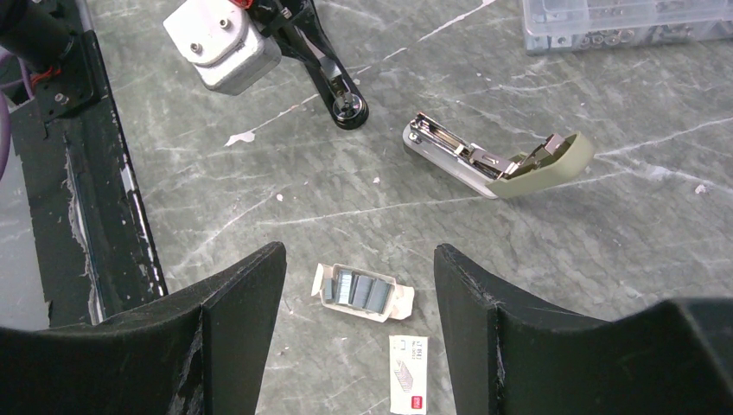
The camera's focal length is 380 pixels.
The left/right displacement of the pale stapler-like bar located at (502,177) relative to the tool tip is 0.104 metres right.
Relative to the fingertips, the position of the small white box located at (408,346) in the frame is lower.
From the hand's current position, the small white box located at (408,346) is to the right.
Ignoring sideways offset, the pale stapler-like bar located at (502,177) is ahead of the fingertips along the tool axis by 0.120 metres.
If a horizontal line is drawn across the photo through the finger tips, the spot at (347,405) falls below it.
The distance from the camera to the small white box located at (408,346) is 0.285 metres.
